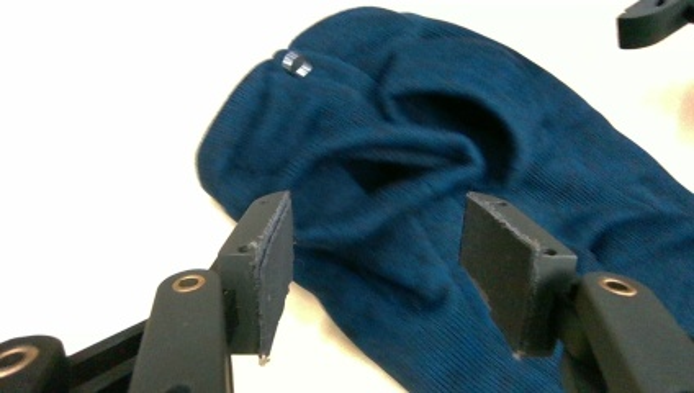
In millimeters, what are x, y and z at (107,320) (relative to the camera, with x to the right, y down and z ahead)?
(-108, 56, 159)

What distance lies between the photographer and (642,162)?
0.215 metres

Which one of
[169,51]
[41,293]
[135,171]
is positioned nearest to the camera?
[41,293]

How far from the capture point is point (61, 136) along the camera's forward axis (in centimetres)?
19.0

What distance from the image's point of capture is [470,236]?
98 millimetres

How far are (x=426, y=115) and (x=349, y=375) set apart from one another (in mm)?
132

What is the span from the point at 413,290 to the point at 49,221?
0.177 metres

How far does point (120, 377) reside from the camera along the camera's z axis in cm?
6.1

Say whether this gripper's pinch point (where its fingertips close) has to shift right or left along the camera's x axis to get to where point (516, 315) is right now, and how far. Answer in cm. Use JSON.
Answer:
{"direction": "right", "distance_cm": 2.7}

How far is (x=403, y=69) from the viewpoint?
0.605 ft

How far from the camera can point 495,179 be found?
19.0 cm

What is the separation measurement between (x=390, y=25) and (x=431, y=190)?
0.101 meters

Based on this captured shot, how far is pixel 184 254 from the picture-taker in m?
0.173

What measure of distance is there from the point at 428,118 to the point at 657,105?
0.638ft

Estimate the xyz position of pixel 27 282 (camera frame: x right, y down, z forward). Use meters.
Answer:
(-0.146, 0.039, 0.161)

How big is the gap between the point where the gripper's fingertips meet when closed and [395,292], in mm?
52

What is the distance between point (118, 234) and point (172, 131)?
0.204 feet

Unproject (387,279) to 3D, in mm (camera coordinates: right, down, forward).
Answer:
(17, 35, 153)

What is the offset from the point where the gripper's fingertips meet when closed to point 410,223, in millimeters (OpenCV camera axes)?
(18, 4, 42)

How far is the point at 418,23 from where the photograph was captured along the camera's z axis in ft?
0.652

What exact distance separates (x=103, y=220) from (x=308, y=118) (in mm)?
114

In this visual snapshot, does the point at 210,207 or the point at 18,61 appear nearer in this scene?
the point at 210,207

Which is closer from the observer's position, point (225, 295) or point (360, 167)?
point (225, 295)

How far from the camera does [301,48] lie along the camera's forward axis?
19.8 centimetres

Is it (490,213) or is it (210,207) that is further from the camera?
(210,207)

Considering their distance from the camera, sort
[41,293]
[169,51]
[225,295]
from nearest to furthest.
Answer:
1. [225,295]
2. [41,293]
3. [169,51]

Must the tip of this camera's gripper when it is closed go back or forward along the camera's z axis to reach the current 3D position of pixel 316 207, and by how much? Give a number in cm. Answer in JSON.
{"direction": "forward", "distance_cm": 5.0}
